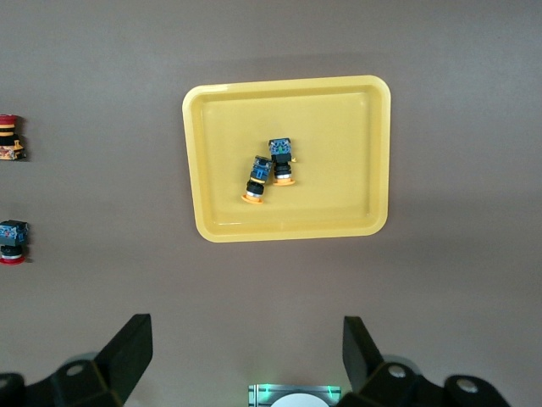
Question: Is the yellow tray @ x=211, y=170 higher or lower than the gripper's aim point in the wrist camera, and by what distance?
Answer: 71 millimetres up.

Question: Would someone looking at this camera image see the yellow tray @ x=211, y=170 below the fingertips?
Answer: No.

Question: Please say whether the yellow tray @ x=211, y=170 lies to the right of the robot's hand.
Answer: No.

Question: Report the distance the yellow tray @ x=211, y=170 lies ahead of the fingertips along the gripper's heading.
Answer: 428 millimetres.

